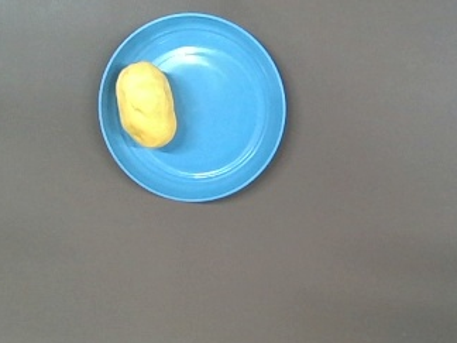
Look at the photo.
In the real world, how wide is the light-blue plate near (x=220, y=71), in millimeters? I'd say 199mm.
length the yellow potato near (x=145, y=105) please
Answer in millimeters. I'd guess 89mm.
How far should the jaws open to grab the yellow potato near (x=145, y=105), in millimeters? About 54mm, judging by the image.
If I'm looking through this camera, how far away is the light-blue plate near (x=220, y=71), in millimeters? The light-blue plate near (x=220, y=71) sits about 589mm away.
How far is the yellow potato near (x=145, y=105) from the light-blue plate near (x=220, y=71), in millimeters? approx 93mm
